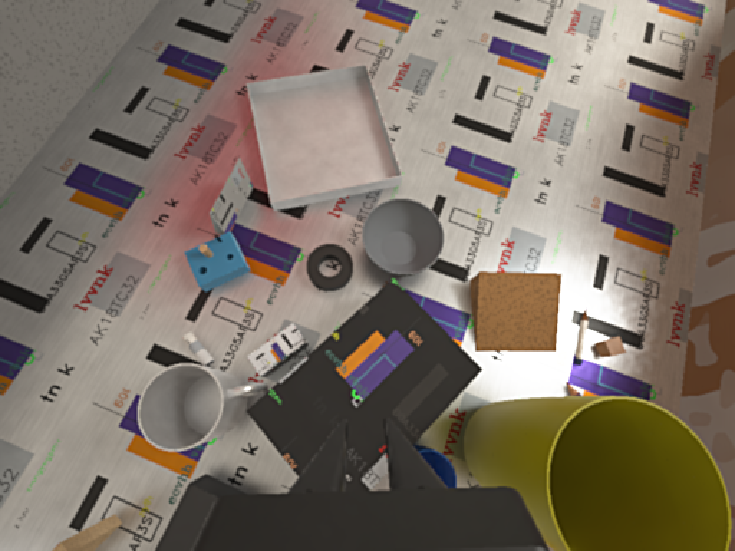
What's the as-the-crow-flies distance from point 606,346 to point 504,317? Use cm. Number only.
14.1
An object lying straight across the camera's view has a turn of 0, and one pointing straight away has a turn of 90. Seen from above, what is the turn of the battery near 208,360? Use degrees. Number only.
47
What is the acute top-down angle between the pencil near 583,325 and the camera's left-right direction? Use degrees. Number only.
71
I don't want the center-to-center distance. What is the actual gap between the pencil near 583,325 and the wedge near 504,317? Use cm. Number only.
2.4
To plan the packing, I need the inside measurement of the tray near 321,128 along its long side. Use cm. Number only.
21.9
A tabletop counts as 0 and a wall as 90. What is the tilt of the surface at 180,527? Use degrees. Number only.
0
